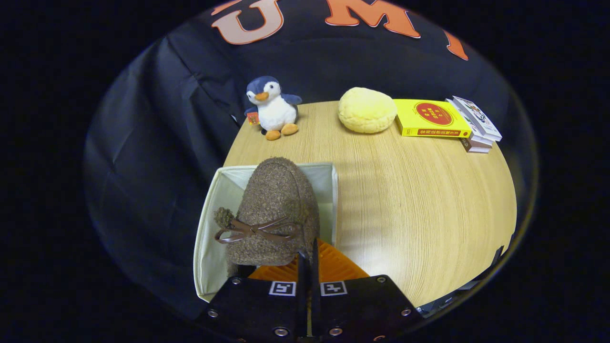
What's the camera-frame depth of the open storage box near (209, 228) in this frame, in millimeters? 191
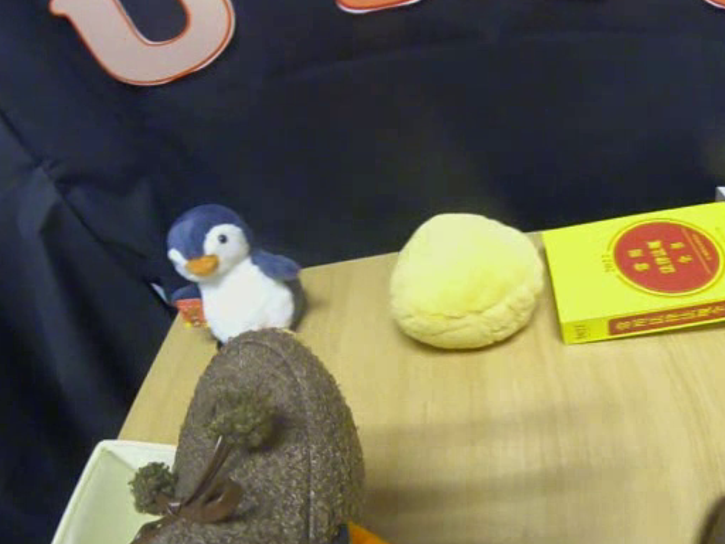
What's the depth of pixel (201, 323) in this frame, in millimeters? 600
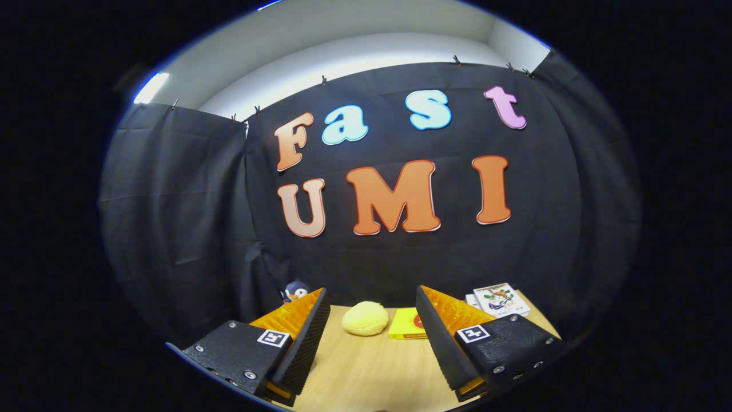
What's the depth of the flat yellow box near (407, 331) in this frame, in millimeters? 487
